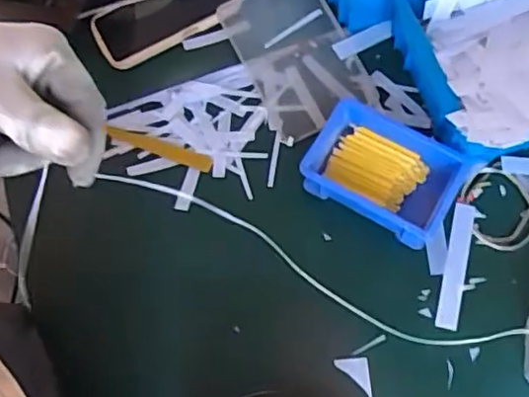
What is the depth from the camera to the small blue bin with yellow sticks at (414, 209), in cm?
62.8
